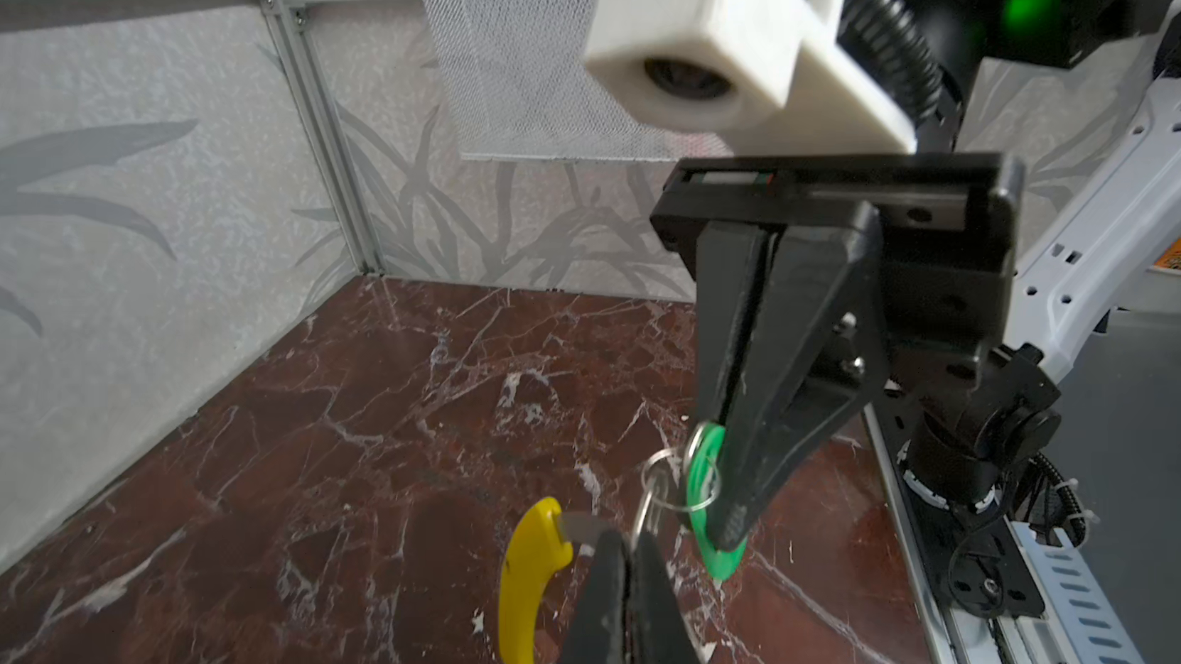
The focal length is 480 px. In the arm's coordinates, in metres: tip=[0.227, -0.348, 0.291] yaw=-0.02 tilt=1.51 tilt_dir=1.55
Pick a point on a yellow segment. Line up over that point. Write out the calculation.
Yellow segment: at (534, 546)
Going straight down, the gripper lands: below the picture
Gap right in the picture ≈ -0.028 m
Gap up in the picture ≈ 0.027 m
Picture right, in the arm's axes = (cos(yaw), sin(yaw)) = (cos(-0.02), sin(-0.02)) = (1.000, -0.020)
Picture up, in the arm's axes = (-sin(yaw), cos(yaw)) = (0.020, 1.000)
Move = gap right × picture right + gap up × picture up = -0.028 × (1.000, -0.020) + 0.027 × (0.020, 1.000) = (-0.027, 0.028) m
Target = tip + move = (0.227, -0.348) + (-0.027, 0.028) = (0.200, -0.320) m
Distance to move = √((-0.027)² + 0.028²) = 0.039 m
Lined up before moving (within 0.02 m)? 0.039 ≥ 0.02, so no
